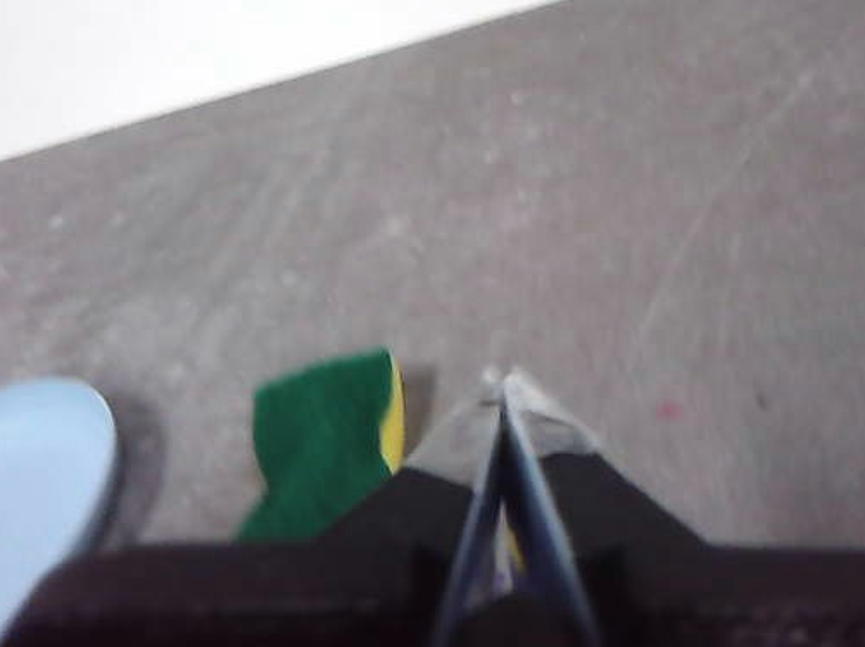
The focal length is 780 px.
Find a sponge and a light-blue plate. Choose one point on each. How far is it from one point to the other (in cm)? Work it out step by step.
Sponge: at (327, 420), depth ≈ 33.5 cm
Light-blue plate: at (31, 445), depth ≈ 42.5 cm
Difference across the image ≈ 18.4 cm
Depth difference = 42.5 - 33.5 = 9.0 cm
Total distance = √(difference across the image² + depth difference²) = √(18.4² + 9.0²) = 20.5 cm
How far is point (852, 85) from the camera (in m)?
0.477
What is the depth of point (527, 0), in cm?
75.9
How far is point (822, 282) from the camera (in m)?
0.356
